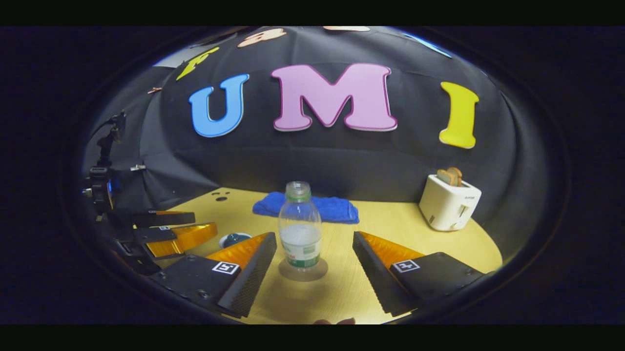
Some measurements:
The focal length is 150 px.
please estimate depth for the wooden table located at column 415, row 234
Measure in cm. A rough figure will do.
36 cm
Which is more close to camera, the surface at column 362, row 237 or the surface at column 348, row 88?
the surface at column 362, row 237
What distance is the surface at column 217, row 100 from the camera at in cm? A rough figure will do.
38 cm
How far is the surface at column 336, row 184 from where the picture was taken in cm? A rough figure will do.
57 cm
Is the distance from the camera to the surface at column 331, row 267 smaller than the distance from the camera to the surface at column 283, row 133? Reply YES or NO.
YES
